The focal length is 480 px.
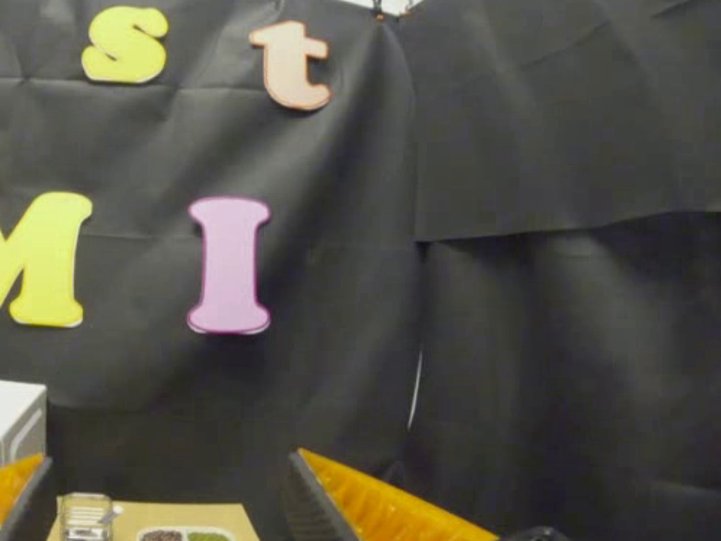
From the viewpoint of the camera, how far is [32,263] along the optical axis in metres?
0.716

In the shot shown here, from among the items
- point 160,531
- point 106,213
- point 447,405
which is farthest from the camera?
point 447,405

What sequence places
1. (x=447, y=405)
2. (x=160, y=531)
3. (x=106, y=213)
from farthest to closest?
(x=447, y=405)
(x=106, y=213)
(x=160, y=531)

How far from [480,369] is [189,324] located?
23.20 inches

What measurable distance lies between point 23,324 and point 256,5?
1050 mm

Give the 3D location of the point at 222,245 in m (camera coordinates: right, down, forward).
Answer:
(-0.269, -0.056, 0.881)

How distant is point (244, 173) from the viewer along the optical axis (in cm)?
92.9

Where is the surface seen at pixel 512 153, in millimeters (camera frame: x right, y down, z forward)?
(330, -254, 885)

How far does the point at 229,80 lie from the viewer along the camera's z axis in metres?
0.941

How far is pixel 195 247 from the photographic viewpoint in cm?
86.4

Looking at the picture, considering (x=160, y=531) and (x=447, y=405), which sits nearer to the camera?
(x=160, y=531)

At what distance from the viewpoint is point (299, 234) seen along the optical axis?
3.140 feet

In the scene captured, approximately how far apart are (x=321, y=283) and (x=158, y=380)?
1.322 feet

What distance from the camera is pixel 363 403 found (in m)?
0.987

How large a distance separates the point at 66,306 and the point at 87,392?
0.197m

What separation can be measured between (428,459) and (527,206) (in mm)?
604

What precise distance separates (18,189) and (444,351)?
96.5cm

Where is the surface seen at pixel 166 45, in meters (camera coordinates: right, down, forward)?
(-0.387, -0.595, 0.883)

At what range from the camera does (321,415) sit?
949 mm

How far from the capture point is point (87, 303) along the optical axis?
2.494 ft

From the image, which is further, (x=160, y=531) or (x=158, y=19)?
(x=158, y=19)

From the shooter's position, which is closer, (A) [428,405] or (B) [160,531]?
(B) [160,531]

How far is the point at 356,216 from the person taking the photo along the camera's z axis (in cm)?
102.8
